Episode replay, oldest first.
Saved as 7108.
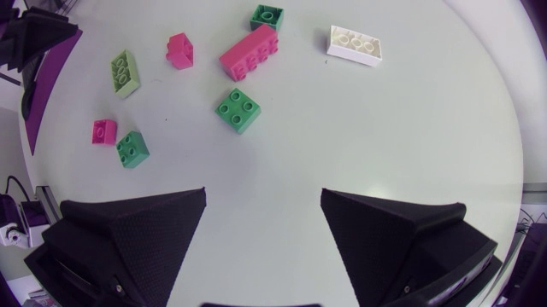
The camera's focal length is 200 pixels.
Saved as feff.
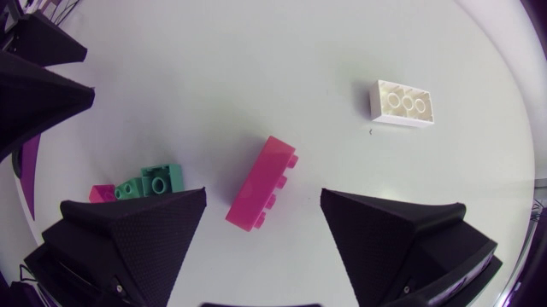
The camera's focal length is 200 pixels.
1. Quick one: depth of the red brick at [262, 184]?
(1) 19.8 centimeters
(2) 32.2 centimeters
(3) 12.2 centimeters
3
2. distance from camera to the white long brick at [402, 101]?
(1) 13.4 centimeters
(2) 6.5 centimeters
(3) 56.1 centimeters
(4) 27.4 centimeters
1
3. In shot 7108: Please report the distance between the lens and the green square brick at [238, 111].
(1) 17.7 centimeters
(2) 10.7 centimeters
1
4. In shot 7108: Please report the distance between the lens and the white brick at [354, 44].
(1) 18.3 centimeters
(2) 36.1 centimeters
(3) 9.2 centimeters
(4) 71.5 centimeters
1
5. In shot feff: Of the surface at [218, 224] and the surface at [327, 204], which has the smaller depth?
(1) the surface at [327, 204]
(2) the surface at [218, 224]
1
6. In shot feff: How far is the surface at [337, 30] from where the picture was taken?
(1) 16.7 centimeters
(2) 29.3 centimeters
1
